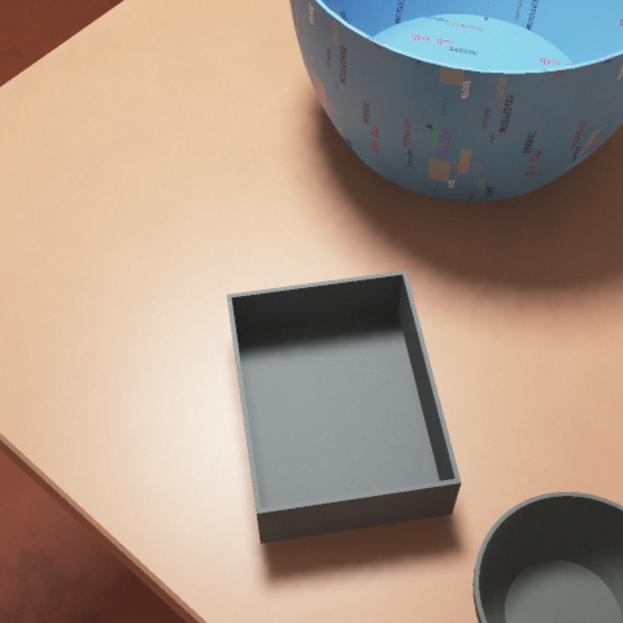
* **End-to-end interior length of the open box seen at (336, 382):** 10.6cm
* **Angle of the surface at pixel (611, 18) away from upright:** 18 deg
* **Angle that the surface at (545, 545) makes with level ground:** 50 deg
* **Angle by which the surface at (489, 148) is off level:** 81 deg
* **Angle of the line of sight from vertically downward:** 33 deg
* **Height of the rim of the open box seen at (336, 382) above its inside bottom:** 3.3cm
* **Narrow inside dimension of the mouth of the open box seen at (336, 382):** 8.2cm
